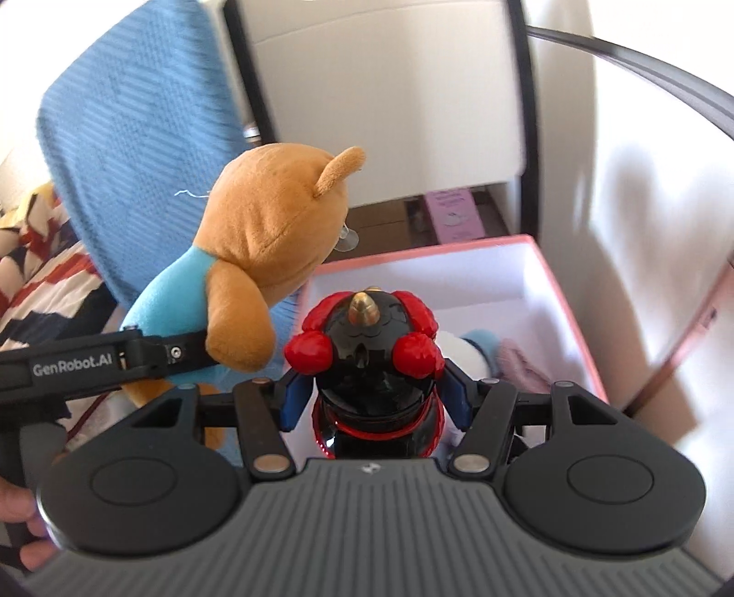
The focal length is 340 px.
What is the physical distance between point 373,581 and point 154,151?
0.400 m

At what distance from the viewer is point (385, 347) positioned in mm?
111

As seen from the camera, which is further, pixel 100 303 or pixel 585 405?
pixel 100 303

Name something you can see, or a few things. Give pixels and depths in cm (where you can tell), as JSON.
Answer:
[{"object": "patterned cloth", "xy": [36, 275]}, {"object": "white cabinet", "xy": [390, 92], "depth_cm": 31.3}, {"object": "purple box", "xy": [453, 213], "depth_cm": 99.1}, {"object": "gold horn", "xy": [364, 310], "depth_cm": 11.1}, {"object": "pink box", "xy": [573, 331], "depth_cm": 28.7}]

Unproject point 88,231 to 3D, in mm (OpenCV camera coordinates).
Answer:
(-420, -92, 361)

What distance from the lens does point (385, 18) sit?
26.4cm

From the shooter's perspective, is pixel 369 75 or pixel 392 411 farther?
pixel 369 75

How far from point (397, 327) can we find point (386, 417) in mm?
32

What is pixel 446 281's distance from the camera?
0.420 meters

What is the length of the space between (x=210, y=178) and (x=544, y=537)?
36.4 centimetres

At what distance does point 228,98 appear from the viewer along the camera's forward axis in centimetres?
25.9

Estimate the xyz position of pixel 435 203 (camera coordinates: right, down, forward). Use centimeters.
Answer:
(18.7, -28.0, 101.0)

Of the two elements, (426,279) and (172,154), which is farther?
(426,279)

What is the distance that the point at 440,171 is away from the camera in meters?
0.368

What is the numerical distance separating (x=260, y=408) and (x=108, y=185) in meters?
0.424

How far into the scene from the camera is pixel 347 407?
112 mm

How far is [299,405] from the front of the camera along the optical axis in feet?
0.351

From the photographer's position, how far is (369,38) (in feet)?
0.911
